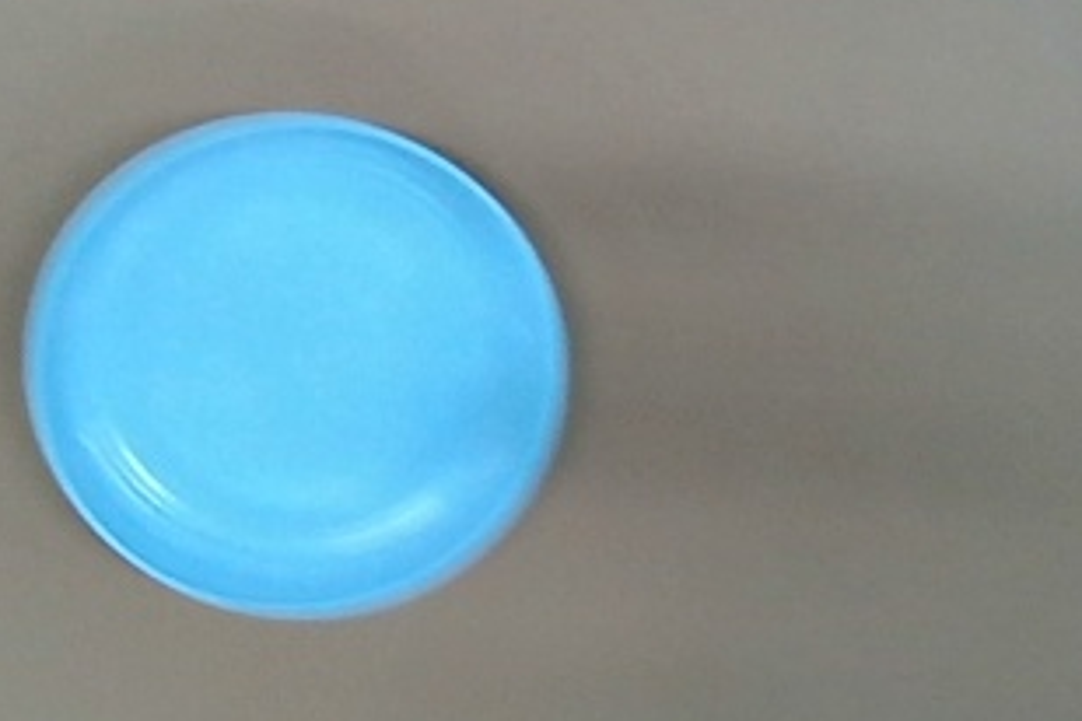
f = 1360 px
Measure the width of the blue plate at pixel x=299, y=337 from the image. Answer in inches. Approximately 7.9 in
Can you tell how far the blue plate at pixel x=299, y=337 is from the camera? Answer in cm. Approximately 52.1 cm
